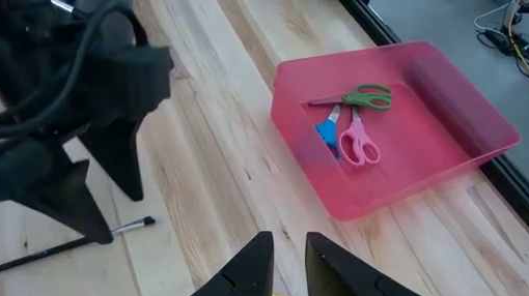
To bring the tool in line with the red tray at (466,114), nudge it right.
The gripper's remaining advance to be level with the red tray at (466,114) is 36.0 centimetres.
